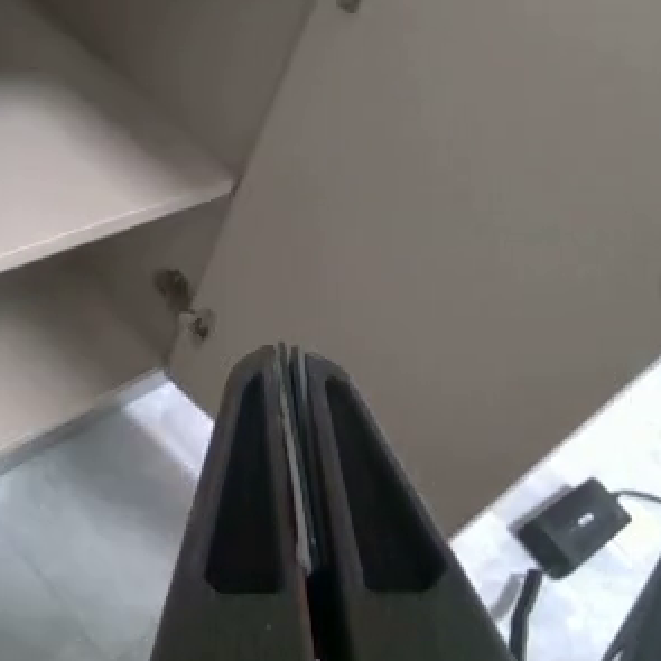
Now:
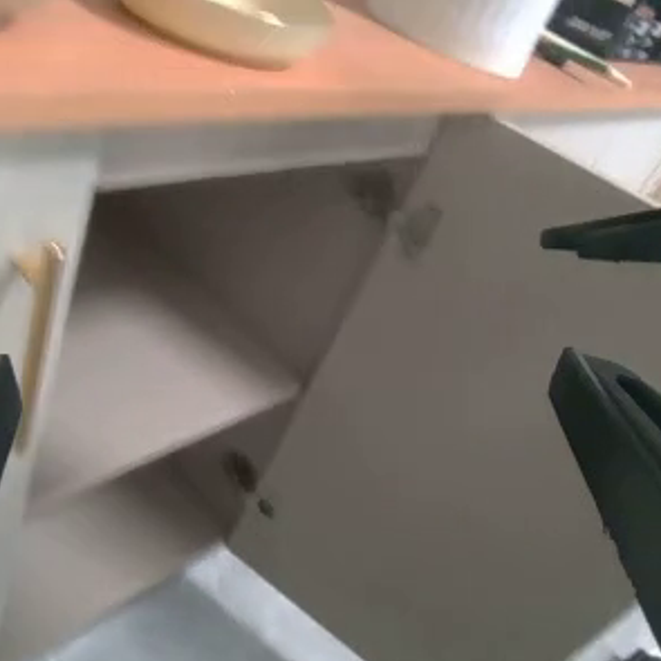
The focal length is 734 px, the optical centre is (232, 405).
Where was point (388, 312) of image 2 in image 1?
[325, 83]
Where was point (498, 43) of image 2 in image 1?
out of view
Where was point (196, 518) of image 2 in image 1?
[131, 346]
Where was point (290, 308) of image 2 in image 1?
[217, 90]
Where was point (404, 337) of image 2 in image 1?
[343, 113]
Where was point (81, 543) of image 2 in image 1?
[3, 370]
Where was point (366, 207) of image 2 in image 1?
out of view
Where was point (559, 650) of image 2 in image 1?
[506, 461]
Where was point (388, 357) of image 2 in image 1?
[326, 139]
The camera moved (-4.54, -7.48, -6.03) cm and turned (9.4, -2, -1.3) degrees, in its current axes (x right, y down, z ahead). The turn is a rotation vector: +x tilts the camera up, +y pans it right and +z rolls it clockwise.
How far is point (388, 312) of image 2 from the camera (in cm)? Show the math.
In image 1: (325, 83)
Lens distortion: small
Corrected for the turn = (325, 83) rotated by (-9.4, 2, 1.3) degrees = (351, 219)
Parallax in y = 219 − 312 = -93 px
Pixels from centre = 219 − 405 = -186 px
Depth = (focal length × move down − pixels from centre × move ahead) / parallax = (734 × (-7.48) − (-186) × (-6.03)) / (-93) = (-5490.32 − 1121.58) / (-93) = -6611.9 / (-93) = 71.1 cm
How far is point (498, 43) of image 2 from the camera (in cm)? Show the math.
In image 1: out of view, so can't triangulate
Estimated depth ≈ 60.0 cm
